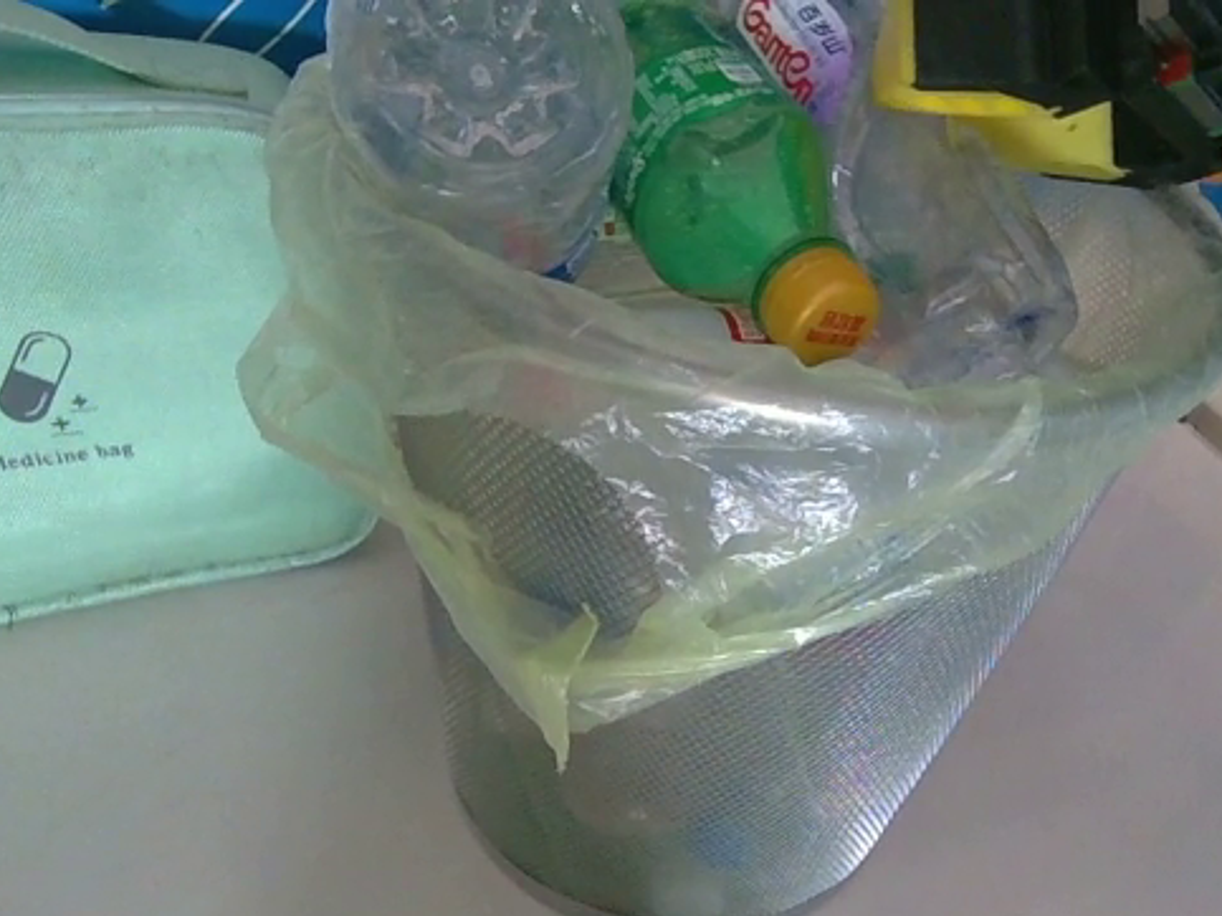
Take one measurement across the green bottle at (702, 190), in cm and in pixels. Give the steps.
Physical span ≈ 5.9 cm
Opposite edges: (628, 218), (821, 147)
Span in pixels = √((821 − 628)² + (218 − 147)²) = 206 px
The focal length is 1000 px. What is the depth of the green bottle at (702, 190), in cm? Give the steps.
Distance from the camera = focal length × physical span ÷ span in pixels = 1000 × 5.9 ÷ 206 = 28.6 cm
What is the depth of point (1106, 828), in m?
0.494
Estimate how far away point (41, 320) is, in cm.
36.9
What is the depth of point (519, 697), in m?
0.269
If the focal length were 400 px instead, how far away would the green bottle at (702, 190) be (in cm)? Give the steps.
Distance from the camera = focal length × physical span ÷ span in pixels = 400 × 5.9 ÷ 206 = 11.5 cm
